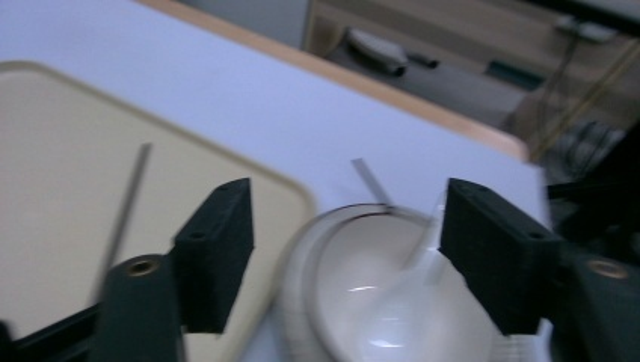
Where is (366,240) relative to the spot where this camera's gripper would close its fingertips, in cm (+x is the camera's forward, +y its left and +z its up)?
(10.9, -2.3, -3.4)

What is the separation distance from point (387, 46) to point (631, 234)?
1.368m

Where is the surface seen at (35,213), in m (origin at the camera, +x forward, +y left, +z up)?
(0.248, 0.217, -0.025)

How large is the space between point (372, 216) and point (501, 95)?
2145 mm

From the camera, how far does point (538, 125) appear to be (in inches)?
59.16

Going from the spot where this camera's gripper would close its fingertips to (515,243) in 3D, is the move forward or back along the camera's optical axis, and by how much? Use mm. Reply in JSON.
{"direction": "back", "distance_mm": 42}

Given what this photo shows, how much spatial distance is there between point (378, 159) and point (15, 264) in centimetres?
32.4

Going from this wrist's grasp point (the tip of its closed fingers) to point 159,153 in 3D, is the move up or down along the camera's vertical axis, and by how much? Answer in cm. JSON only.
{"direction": "up", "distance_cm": 3.3}

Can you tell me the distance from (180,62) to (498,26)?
1170 millimetres

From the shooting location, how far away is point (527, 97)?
1251 millimetres

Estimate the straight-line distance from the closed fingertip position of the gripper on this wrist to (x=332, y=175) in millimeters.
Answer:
231

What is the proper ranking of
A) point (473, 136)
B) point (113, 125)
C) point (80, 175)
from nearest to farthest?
point (80, 175)
point (113, 125)
point (473, 136)

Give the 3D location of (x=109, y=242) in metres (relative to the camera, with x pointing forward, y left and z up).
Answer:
(0.244, 0.157, -0.046)

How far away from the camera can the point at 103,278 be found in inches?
8.86

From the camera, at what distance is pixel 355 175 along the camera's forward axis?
0.350 m

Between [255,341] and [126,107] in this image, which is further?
[126,107]

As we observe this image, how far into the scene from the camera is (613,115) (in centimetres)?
114.0

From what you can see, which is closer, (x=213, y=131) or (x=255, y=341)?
(x=255, y=341)

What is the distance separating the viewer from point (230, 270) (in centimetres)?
8.0

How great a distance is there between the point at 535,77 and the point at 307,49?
3.150 ft

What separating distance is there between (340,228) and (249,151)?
169mm

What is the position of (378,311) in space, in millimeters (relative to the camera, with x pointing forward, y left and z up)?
(213, -38, -85)

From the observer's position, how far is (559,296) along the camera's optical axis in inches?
2.64

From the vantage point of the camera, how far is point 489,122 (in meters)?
1.740

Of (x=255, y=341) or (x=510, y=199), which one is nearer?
(x=255, y=341)

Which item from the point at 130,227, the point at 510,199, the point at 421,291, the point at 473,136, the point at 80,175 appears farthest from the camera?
the point at 473,136

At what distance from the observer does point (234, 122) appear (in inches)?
14.66
